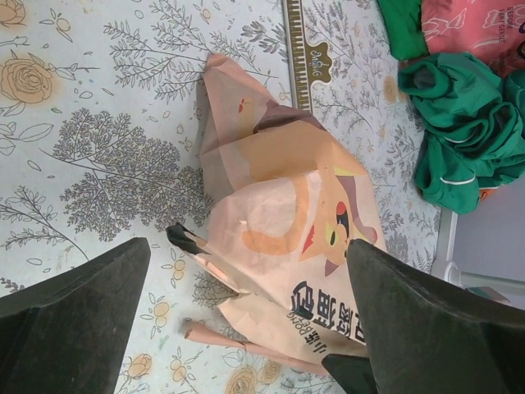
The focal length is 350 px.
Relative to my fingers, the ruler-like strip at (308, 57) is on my right.
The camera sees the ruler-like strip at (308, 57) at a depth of 14.2 inches.
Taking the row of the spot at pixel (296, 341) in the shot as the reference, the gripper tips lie above it.
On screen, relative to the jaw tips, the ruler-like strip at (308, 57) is higher.
